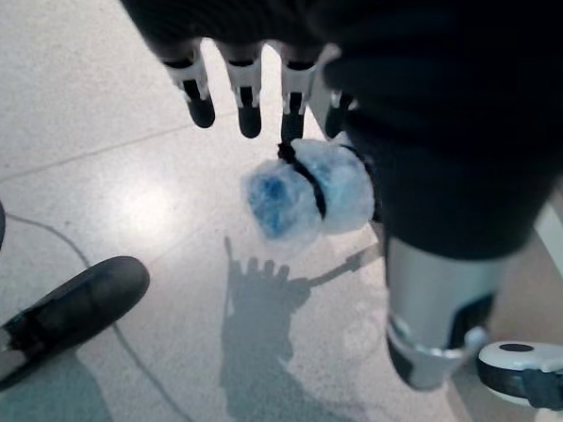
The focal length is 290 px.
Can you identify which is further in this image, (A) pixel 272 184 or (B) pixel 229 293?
(B) pixel 229 293

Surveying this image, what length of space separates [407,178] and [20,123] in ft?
1.74

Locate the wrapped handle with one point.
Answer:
(298, 187)

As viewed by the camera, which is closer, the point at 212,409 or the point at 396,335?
the point at 396,335

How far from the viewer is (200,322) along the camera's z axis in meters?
0.39

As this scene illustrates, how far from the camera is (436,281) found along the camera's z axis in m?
0.10

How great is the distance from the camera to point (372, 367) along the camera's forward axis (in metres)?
0.42

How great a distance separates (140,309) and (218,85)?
0.38 metres

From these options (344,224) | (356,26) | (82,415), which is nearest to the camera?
(356,26)

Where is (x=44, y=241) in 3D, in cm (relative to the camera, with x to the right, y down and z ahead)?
(-30.1, 3.9, 37.5)

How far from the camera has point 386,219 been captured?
3.92 inches

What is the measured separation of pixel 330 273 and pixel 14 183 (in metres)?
0.45

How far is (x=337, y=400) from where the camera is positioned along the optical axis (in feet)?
1.28

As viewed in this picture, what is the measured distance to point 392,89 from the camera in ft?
0.26

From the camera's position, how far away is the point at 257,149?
19.51 inches

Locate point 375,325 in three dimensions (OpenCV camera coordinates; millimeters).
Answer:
(143, 175, 439)

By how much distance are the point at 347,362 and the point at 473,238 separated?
0.39m

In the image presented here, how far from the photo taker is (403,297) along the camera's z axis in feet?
0.37
